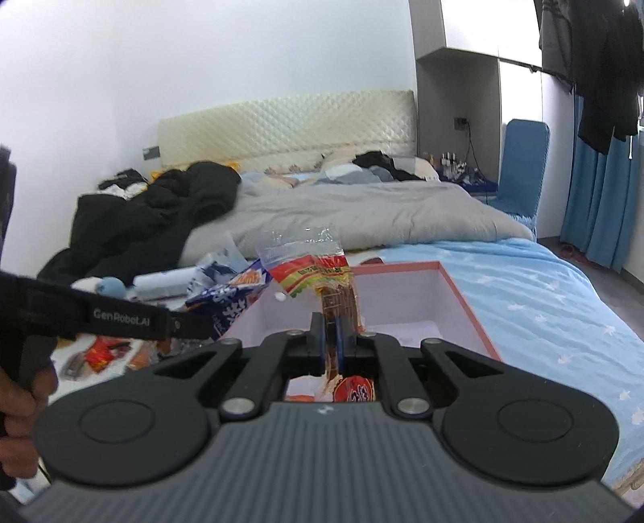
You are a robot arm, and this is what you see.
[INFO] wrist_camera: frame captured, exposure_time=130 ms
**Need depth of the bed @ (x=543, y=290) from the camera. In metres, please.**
The camera is 0.52 m from the bed @ (x=543, y=290).

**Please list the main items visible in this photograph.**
The photograph shows a bed with bedding, dark clothing, snack packages, a box, a blue chair, a blue curtain, and part of a black gripper.

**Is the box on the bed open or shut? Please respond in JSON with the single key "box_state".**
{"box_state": "open"}

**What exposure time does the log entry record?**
The log entry records an exposure time of 130 ms.

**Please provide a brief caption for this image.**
Gripper holding a snack packet in a bedroom

